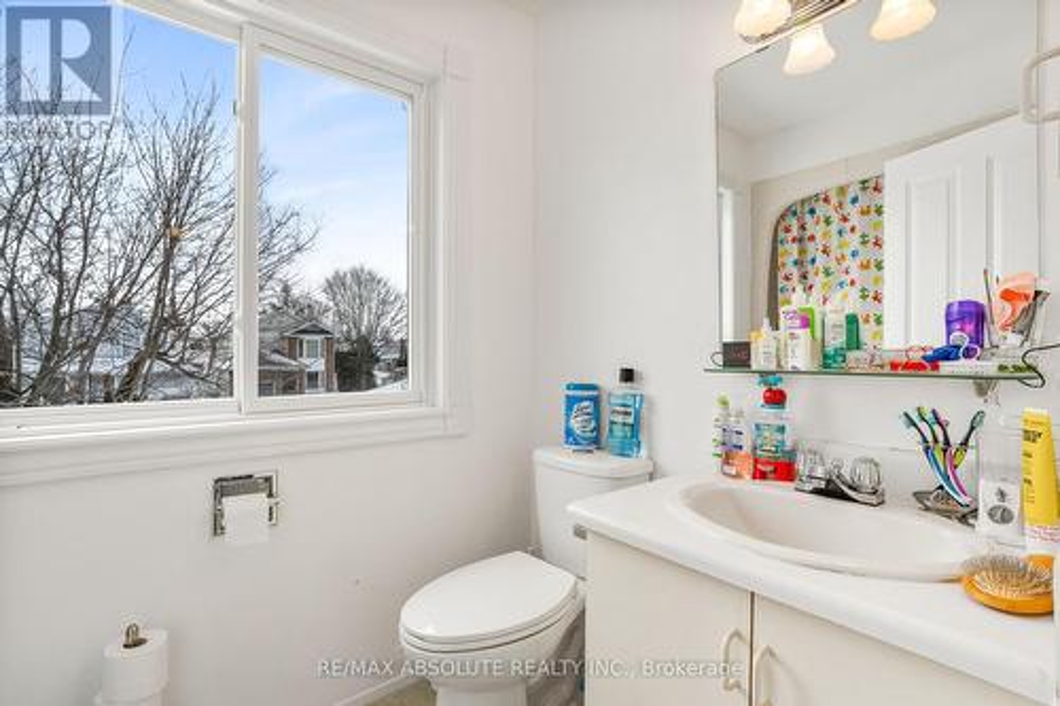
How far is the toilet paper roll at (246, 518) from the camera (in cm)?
125.3
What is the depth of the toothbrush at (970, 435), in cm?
93.7
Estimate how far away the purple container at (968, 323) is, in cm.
93.0
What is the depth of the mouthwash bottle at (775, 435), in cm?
119.2
